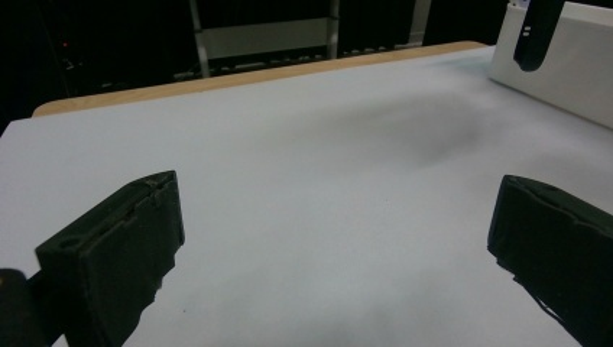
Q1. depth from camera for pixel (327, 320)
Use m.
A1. Depth: 0.168 metres.

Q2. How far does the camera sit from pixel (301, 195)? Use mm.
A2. I'd say 247 millimetres.

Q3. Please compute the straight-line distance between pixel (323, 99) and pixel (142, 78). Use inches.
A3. I'd say 62.4 inches.

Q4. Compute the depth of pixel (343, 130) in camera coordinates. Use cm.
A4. Estimated at 32.7 centimetres.

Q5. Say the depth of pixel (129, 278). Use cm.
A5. It's about 6.6 centimetres away.

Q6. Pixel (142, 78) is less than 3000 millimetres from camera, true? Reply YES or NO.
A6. YES.

